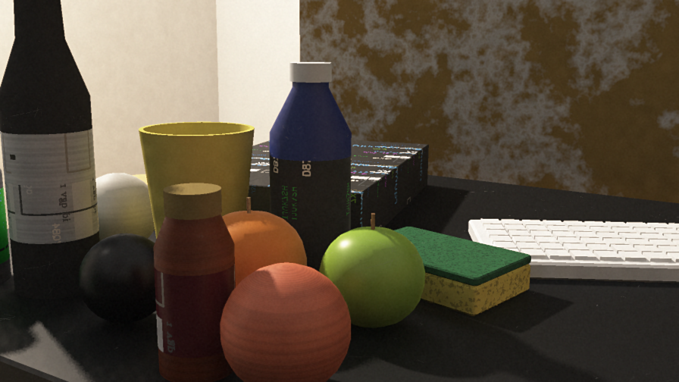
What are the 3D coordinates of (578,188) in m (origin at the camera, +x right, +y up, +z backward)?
(0.301, 0.003, -0.887)

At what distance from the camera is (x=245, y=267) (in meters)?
0.423

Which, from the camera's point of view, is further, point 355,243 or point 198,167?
point 198,167

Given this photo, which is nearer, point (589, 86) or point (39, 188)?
point (39, 188)

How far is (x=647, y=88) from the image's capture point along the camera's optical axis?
82.5cm

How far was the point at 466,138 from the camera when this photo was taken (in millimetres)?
953

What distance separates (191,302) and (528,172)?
0.648 meters

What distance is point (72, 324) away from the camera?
44.6 centimetres

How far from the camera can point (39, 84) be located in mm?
463

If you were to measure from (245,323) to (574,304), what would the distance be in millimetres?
261

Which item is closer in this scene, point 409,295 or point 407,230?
point 409,295

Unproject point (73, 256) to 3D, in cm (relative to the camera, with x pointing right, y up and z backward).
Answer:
(-18.5, -4.6, -49.1)

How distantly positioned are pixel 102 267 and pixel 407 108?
63.7 centimetres

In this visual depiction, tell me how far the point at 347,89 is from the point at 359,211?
1.539 ft

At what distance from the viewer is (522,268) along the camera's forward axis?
502 millimetres

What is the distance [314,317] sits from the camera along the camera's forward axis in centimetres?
33.3

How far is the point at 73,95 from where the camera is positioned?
47.5 centimetres

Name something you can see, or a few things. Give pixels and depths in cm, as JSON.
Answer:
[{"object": "ball", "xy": [285, 326], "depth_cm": 32.8}, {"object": "bottle", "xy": [311, 161], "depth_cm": 48.2}, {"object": "sponge", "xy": [467, 271], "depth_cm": 47.1}]
